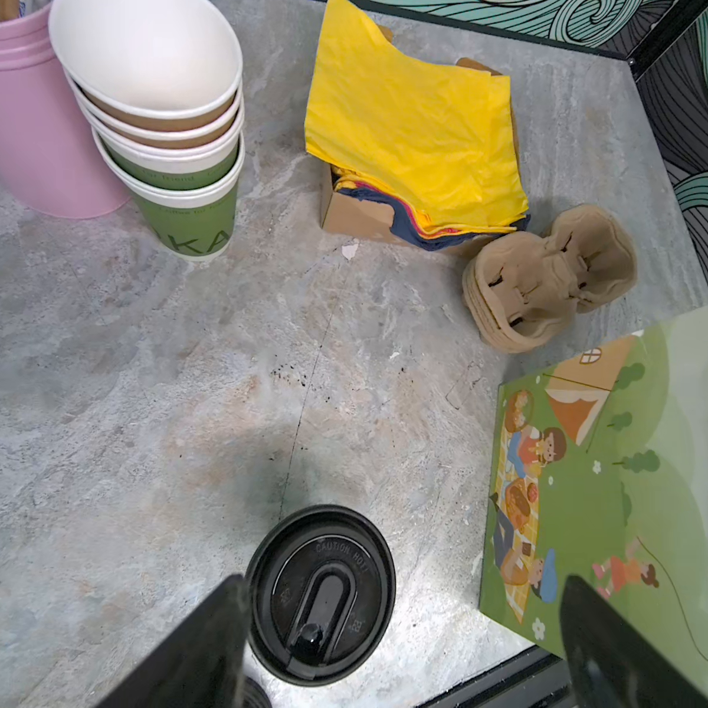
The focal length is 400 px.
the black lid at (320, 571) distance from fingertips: 14.7 centimetres.
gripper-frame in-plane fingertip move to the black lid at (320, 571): Left by 4.7 centimetres / down by 11.0 centimetres.
